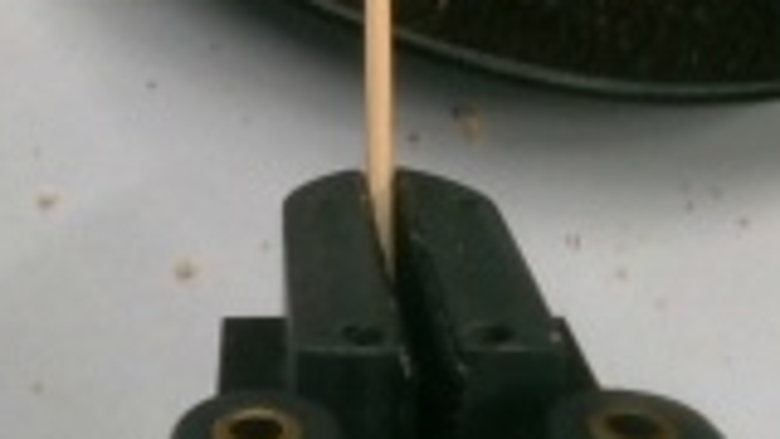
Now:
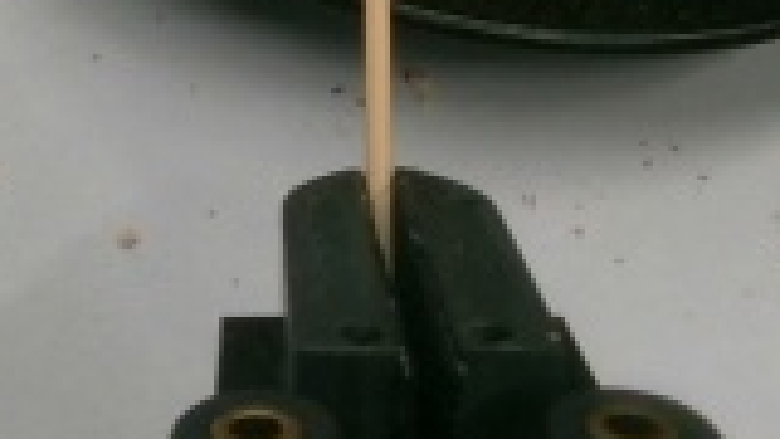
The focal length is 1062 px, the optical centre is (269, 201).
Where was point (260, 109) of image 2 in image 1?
[313, 142]
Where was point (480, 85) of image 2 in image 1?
[526, 123]
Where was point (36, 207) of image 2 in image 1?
[94, 235]
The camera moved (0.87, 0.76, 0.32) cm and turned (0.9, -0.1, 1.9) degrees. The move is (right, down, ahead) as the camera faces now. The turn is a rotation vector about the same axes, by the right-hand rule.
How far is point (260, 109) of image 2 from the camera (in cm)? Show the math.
In image 1: (313, 142)
Lens distortion: small
Corrected for the turn = (313, 142) rotated by (-0.9, 0.1, -1.9) degrees = (313, 157)
Disparity in x = 313 - 260 = 53 px
Pixels from centre = 313 - 269 = 44 px
Depth = (focal length * move right - pixels from centre * move ahead) / disparity = (1062 * 0.87 - 44 * 0.32) / 53 = (923.94 - 14.08) / 53 = 909.86 / 53 = 17.2 cm
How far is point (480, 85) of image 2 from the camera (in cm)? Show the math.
In image 1: (526, 123)
Lens distortion: small
Corrected for the turn = (526, 123) rotated by (-0.9, 0.1, -1.9) degrees = (525, 131)
Disparity in y = 131 - 85 = 46 px
Pixels from centre = 131 - 201 = -70 px
Depth = (focal length * move down - pixels from centre * move ahead) / disparity = (1062 * 0.76 - (-70) * 0.32) / 46 = (807.12 - (-22.4)) / 46 = 829.52 / 46 = 18.0 cm
